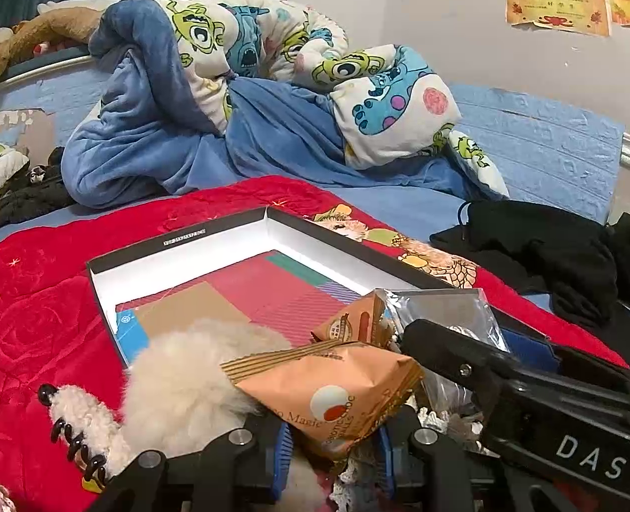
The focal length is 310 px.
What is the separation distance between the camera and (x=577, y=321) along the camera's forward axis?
0.772ft

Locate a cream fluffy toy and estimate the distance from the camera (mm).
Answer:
[180,386], 81 mm

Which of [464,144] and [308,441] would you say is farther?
[464,144]

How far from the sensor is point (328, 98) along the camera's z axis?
81.0 cm

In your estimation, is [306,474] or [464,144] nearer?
[306,474]

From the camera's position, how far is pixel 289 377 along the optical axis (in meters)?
0.084

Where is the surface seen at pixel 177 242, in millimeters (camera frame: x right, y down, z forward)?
(-133, -17, 278)

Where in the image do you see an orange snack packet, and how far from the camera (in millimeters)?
[330, 391], 77 millimeters

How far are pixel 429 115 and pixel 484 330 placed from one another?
712 mm

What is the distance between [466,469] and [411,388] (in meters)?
0.029

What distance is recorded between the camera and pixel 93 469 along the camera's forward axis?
0.237 ft

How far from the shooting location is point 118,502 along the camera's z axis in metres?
0.042

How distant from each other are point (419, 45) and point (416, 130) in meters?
0.613

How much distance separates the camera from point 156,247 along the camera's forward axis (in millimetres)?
263

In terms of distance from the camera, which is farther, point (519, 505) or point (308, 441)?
point (308, 441)

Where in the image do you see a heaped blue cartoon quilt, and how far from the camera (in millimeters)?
[230,107], 679 millimeters

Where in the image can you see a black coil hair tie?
(75, 446)

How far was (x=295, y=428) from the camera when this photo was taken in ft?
0.256

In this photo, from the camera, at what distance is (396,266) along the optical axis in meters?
0.247

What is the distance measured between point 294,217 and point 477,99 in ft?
2.868

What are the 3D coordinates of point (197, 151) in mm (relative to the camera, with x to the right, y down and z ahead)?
(-258, -237, 619)
